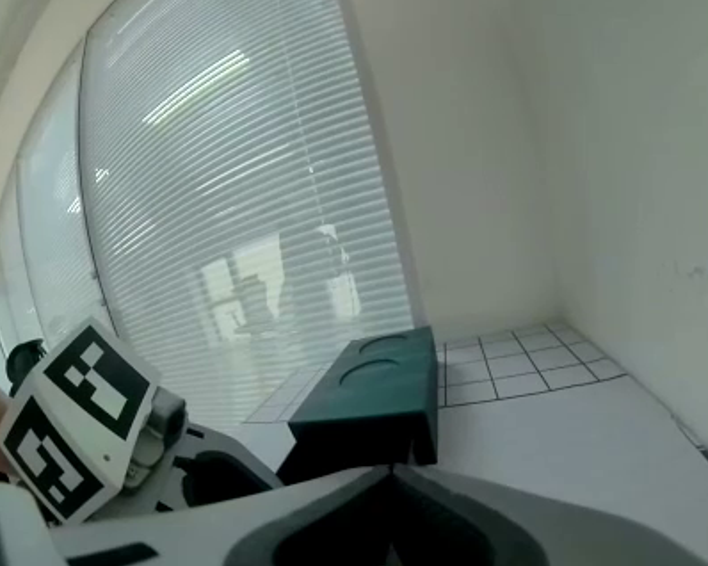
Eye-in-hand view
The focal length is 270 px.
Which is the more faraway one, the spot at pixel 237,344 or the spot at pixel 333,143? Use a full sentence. Comparing the spot at pixel 237,344 with the spot at pixel 333,143, the object at greater depth is the spot at pixel 237,344.
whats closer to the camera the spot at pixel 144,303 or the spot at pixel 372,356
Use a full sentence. Between the spot at pixel 144,303 and the spot at pixel 372,356, the one more in the foreground is the spot at pixel 372,356.
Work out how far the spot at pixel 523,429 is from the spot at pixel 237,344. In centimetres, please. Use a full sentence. The spot at pixel 237,344 lies at a distance from the spot at pixel 523,429 of about 67.9 centimeters.
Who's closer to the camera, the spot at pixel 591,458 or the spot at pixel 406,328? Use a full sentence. Of the spot at pixel 591,458 and the spot at pixel 406,328, the one in front from the camera's view is the spot at pixel 591,458.
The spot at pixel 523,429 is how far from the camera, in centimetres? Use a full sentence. Seen from the camera, the spot at pixel 523,429 lies at a depth of 21.7 centimeters.
